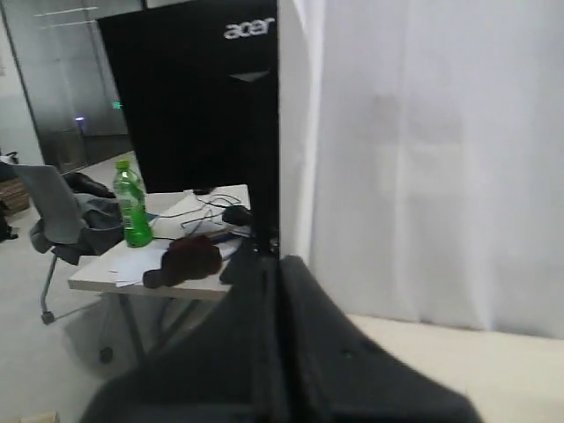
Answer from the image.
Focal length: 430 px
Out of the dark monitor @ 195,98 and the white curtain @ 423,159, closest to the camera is the white curtain.
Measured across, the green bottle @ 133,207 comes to 2.5in.
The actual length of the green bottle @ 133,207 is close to 9.1in.
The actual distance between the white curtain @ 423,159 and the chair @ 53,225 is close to 72.2in.
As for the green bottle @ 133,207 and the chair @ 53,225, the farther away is the chair.
